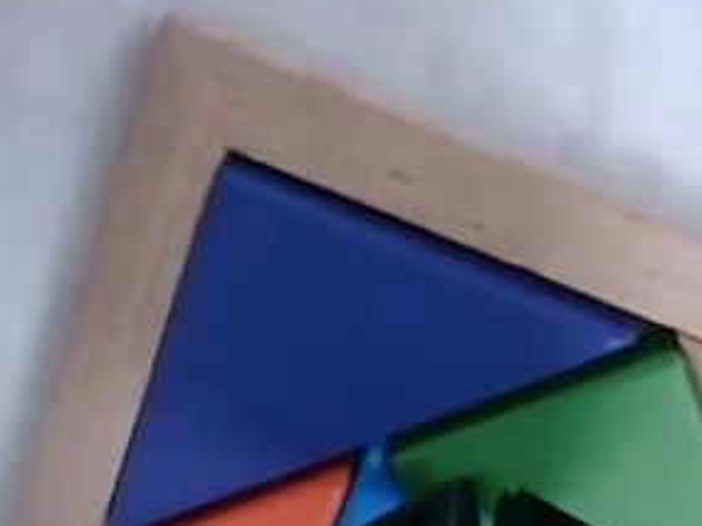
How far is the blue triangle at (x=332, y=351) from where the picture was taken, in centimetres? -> Roughly 12.9 centimetres.
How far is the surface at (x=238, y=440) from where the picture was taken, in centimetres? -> Roughly 13.4 centimetres.
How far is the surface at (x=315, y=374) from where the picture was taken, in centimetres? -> Roughly 13.0 centimetres.
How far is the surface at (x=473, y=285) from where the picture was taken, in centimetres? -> Roughly 12.4 centimetres.
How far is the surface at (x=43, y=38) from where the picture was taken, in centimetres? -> Roughly 13.5 centimetres.
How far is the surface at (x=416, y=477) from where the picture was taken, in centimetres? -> Roughly 13.1 centimetres.
